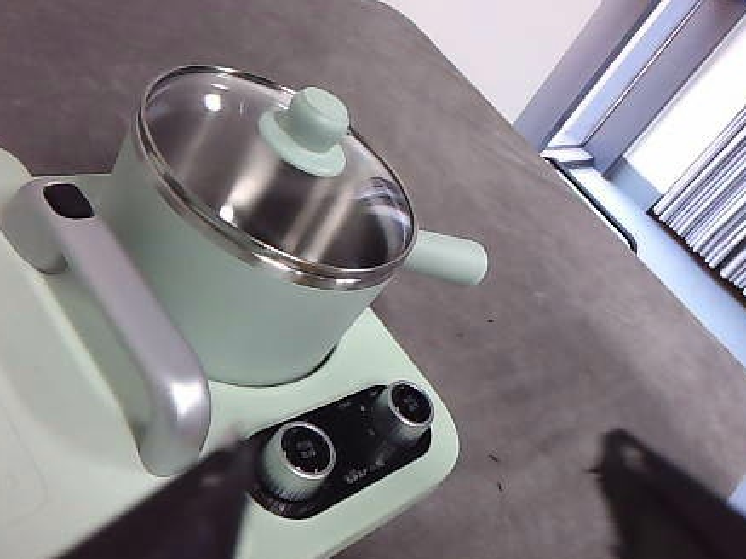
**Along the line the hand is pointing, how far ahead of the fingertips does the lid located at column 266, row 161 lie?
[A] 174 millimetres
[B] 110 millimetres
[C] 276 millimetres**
C

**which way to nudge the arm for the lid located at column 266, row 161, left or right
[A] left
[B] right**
A

